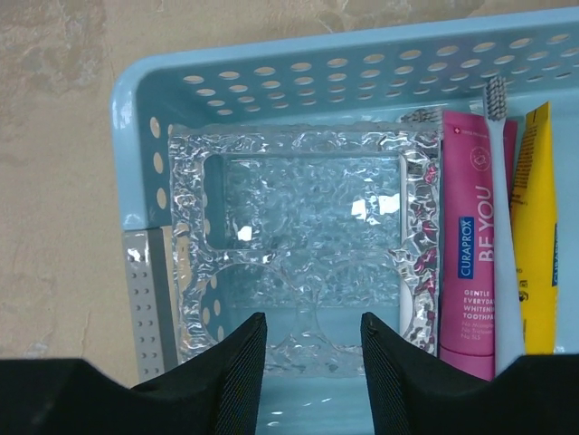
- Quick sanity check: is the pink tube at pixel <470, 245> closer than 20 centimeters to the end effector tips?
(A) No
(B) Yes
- B
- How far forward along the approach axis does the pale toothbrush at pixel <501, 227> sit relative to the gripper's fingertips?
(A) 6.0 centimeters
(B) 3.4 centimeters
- A
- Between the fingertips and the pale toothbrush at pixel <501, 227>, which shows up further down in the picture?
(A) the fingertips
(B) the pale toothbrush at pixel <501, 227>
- A
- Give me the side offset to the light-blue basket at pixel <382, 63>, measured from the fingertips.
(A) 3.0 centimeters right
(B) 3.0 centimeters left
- A
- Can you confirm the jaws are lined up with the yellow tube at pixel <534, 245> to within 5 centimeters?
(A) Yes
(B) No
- B
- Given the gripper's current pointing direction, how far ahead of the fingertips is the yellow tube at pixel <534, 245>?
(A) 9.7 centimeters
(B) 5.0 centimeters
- B
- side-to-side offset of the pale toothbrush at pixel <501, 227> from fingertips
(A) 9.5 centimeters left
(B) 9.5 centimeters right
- B
